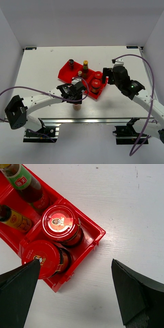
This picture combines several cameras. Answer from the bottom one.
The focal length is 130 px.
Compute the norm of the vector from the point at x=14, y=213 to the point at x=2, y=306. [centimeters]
about 25.4 centimetres
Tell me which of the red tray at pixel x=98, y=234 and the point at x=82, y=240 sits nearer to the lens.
the red tray at pixel x=98, y=234
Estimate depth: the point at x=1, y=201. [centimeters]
about 31.0 centimetres
